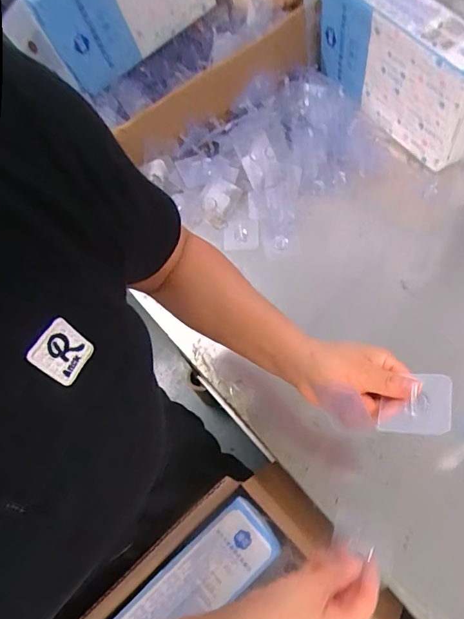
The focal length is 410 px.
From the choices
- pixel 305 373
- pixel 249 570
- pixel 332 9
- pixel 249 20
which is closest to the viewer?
pixel 305 373

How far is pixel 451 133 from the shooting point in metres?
0.634

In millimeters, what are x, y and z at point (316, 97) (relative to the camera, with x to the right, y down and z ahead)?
(147, -332, 724)

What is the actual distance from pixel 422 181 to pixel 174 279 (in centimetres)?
50.1

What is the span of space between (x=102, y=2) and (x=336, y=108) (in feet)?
1.418

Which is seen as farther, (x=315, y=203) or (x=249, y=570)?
(x=315, y=203)

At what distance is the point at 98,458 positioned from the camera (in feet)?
1.103

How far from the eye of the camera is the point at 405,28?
63.3 cm

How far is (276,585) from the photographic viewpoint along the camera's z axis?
315 millimetres

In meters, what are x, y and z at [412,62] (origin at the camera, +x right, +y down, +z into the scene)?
(0.266, -0.342, 0.627)

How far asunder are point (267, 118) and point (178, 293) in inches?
17.59

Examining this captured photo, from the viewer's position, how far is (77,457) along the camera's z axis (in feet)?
1.089

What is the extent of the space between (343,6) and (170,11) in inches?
13.44

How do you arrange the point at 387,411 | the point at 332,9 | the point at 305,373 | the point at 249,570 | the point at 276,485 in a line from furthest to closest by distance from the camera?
the point at 332,9, the point at 276,485, the point at 249,570, the point at 305,373, the point at 387,411

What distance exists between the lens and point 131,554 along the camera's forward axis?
14.64 inches

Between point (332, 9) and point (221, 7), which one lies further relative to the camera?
point (221, 7)

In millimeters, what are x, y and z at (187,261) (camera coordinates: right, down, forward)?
(-38, -39, 417)

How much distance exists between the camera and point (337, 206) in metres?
0.695

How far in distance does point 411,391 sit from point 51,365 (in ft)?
0.847

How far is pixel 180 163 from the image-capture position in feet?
2.453

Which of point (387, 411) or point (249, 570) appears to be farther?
point (249, 570)

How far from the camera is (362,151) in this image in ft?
2.378

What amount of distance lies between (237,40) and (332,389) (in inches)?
30.67
